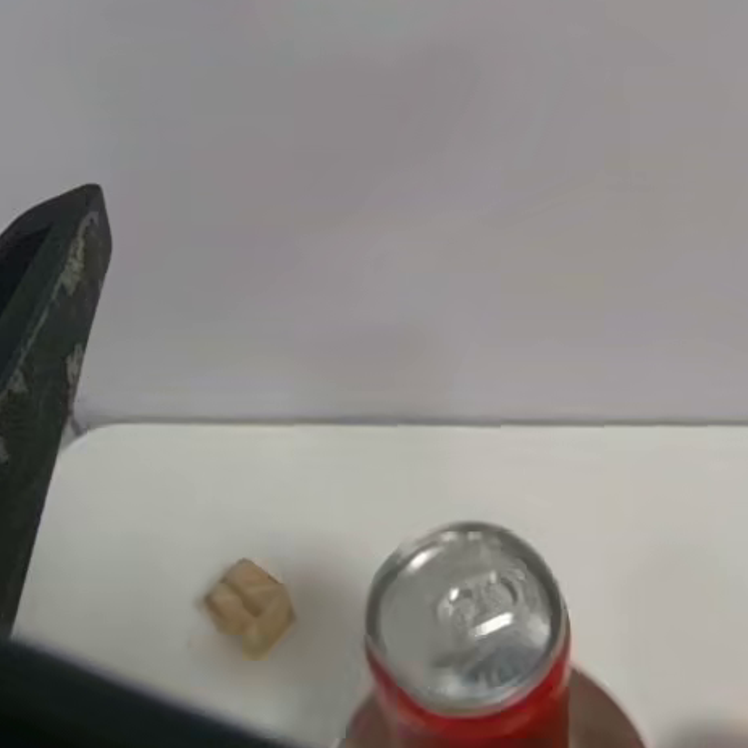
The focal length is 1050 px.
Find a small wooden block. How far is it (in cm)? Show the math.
Pixel: (249, 611)
Edge pixels: (219, 578), (281, 636)
Size in pixels = sqrt((281 - 219)^2 + (636 - 578)^2) = 85 px
Physical size: about 3.6 cm
Depth = focal length * physical size / size in pixels = 1050 * 3.6 / 85 = 44.5 cm
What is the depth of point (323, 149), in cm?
40.4
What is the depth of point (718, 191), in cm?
39.5
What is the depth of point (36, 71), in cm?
39.4
